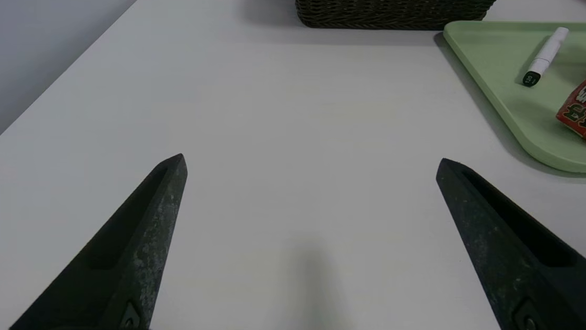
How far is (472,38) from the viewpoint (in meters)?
0.420

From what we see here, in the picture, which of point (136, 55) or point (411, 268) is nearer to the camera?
point (411, 268)

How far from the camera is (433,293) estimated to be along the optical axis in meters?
0.181

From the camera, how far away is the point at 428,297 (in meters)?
0.179

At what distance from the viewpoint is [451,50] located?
1.314 ft

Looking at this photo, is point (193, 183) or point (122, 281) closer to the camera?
point (122, 281)

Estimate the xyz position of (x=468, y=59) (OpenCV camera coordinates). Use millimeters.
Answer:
(180, -108, 354)

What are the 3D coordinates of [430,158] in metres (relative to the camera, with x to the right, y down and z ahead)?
(0.105, -0.005, 0.261)

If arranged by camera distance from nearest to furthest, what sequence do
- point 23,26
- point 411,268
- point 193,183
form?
point 411,268 < point 193,183 < point 23,26

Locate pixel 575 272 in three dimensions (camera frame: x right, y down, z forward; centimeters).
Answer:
(6.1, 2.3, 7.4)

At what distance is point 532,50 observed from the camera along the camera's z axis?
39.8 centimetres

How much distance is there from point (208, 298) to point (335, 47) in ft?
1.067

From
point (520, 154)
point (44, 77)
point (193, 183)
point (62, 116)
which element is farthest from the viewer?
point (44, 77)

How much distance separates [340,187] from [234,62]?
0.211 meters

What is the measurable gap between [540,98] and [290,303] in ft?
1.006

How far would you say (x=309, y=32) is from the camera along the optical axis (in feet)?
1.425

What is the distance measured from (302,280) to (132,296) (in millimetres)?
123

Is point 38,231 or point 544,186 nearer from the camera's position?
point 38,231

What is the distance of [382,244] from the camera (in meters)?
0.203

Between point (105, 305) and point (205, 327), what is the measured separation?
0.116 metres

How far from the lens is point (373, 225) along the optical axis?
21.4cm

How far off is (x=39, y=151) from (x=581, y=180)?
0.410 meters

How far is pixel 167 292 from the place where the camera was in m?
0.179
